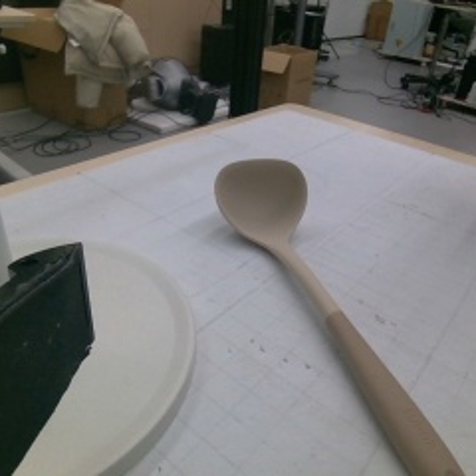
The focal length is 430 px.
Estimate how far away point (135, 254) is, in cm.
32.9
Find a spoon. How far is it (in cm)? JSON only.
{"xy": [258, 185], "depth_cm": 38.1}
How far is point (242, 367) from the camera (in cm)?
26.1
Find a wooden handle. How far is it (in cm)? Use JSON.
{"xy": [425, 455], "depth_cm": 20.9}
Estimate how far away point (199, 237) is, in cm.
37.7
